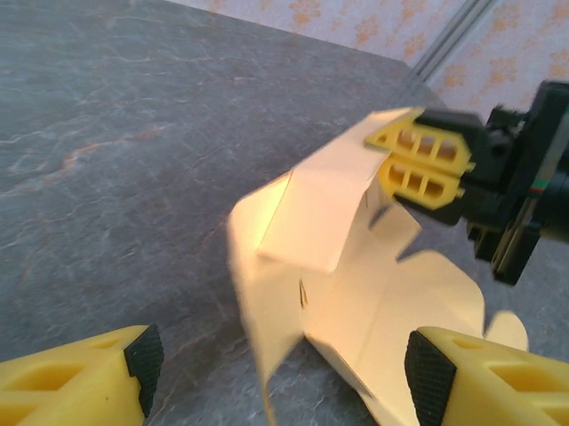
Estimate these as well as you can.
> Measured only along the gripper's pointing direction, how far away from the fingertips is the paper box at (356, 293)? Roughly is fine. Reply in plain English.
The approach depth from the fingertips to the paper box at (356, 293) is about 15 centimeters.
> Side offset from my fingertips to the paper box at (356, 293)? Roughly is fine. Reply in plain English.
The left/right gap between the gripper fingers and the paper box at (356, 293) measures 6 centimeters right.
